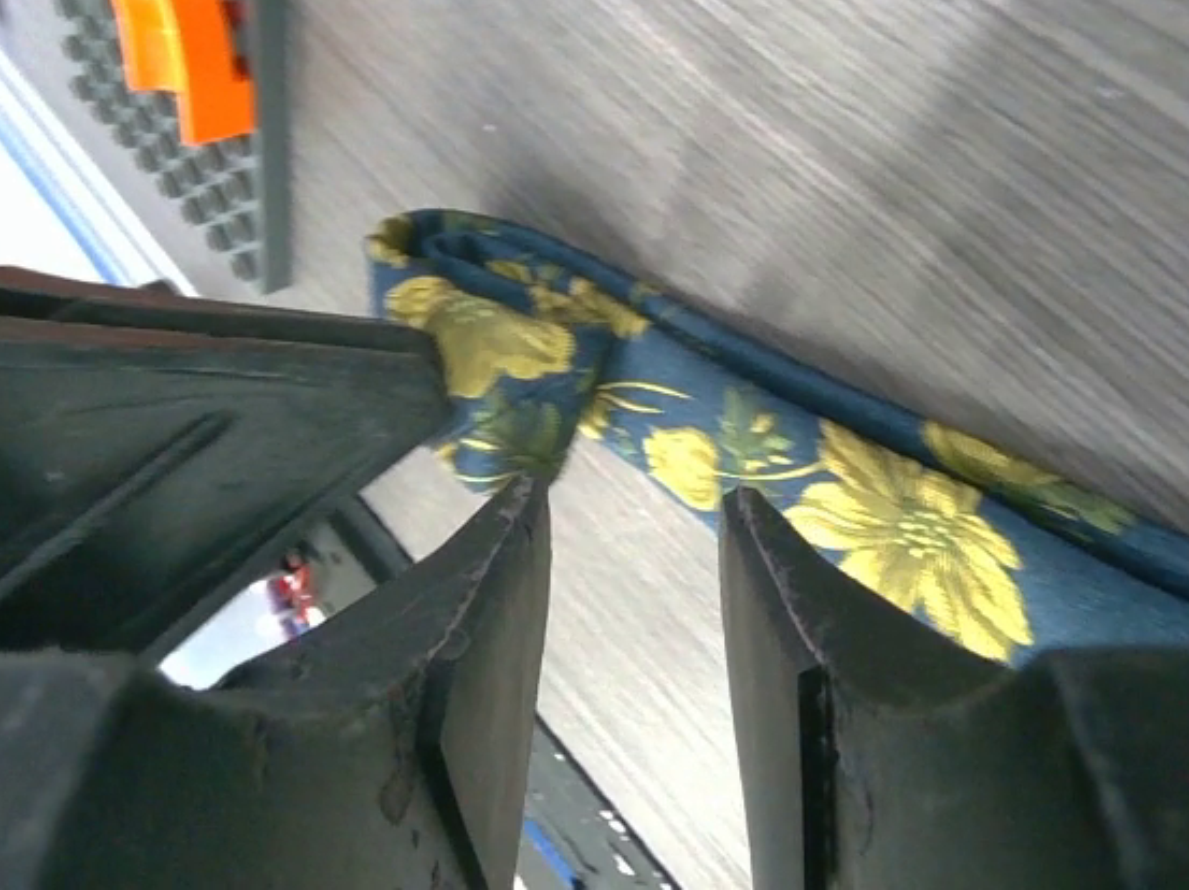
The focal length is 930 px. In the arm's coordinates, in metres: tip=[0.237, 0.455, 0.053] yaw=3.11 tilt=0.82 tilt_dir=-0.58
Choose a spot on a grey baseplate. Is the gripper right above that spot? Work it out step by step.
Grey baseplate: at (209, 190)
Going straight down, the gripper lands at: (740, 432)
Error right in the picture ≈ -0.208 m
Error up in the picture ≈ 0.005 m
Picture right, in the arm's axes = (cos(yaw), sin(yaw)) = (cos(3.11), sin(3.11)) = (-1.000, 0.032)
Picture up, in the arm's axes = (-sin(yaw), cos(yaw)) = (-0.032, -1.000)
Move = error right · picture right + error up · picture up = -0.208 · (-1.000, 0.032) + 0.005 · (-0.032, -1.000) = (0.208, -0.012) m
Goal = tip + move = (0.237, 0.455) + (0.208, -0.012) = (0.445, 0.443) m
Distance to move = √(0.208² + (-0.012)²) = 0.208 m
Lined up (within 0.02 m)? 0.208 ≥ 0.02, so no
